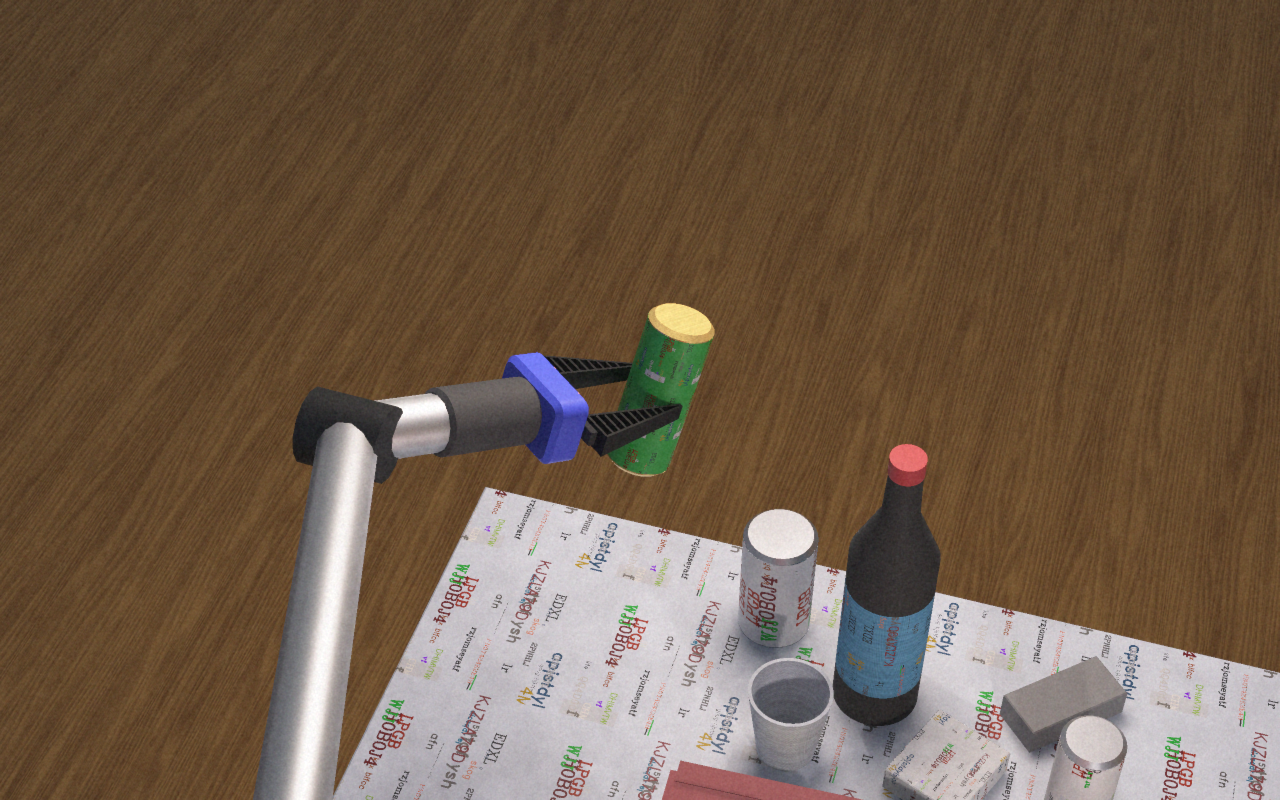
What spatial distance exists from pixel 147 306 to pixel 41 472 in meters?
0.41

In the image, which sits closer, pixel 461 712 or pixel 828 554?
pixel 461 712

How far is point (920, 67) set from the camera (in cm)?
411.4

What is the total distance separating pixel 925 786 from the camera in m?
1.73

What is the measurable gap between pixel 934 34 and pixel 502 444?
288.6 centimetres

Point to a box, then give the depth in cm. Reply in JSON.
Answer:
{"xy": [946, 763], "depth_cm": 174.7}

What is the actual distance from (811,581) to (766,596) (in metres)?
0.04

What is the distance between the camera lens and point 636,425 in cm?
154.5

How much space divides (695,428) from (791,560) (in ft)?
5.27

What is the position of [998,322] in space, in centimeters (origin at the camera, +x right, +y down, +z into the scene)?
(62.3, -13.5, 357.7)

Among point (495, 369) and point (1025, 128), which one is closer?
point (495, 369)

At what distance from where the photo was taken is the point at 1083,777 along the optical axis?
5.345 feet

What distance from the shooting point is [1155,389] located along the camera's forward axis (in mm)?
3461

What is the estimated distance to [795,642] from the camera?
6.124 feet

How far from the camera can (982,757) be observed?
175.2 centimetres

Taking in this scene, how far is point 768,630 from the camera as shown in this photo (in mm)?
1847

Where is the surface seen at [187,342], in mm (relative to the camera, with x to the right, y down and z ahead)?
(-775, -99, 3525)

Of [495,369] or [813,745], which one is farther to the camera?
[495,369]

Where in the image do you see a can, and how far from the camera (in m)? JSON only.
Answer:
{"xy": [777, 577], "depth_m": 1.795}
